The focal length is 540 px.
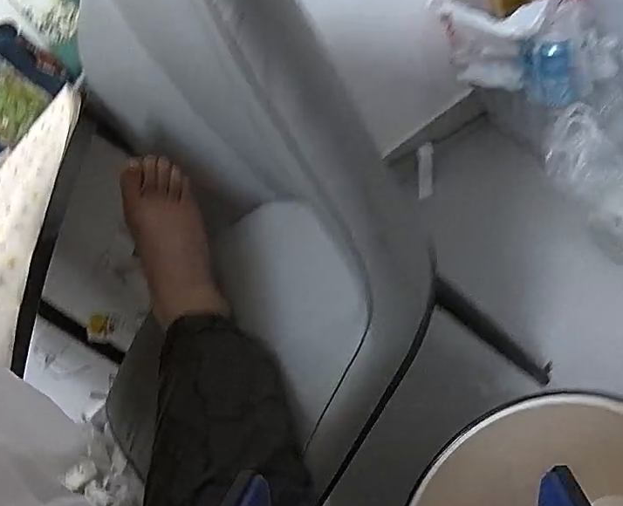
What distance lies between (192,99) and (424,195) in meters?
0.69

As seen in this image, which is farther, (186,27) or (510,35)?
(510,35)

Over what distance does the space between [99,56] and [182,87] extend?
133mm

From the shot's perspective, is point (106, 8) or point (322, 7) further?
point (322, 7)

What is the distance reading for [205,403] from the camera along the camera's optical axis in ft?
1.36

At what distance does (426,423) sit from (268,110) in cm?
66.6

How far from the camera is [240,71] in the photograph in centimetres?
34.4

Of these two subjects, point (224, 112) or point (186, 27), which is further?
point (224, 112)

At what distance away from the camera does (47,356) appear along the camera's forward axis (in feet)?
4.16

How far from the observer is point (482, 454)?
0.38 metres

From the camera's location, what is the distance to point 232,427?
15.43 inches

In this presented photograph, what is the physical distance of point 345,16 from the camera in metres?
1.05

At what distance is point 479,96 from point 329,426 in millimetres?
960

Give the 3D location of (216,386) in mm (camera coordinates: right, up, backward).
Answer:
(-80, -107, -431)

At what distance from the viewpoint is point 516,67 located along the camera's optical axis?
32.43 inches

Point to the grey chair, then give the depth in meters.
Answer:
(261, 106), 0.359 meters

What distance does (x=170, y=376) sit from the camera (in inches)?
18.25

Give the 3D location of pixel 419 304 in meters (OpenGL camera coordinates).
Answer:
(0.102, -0.048, -0.502)
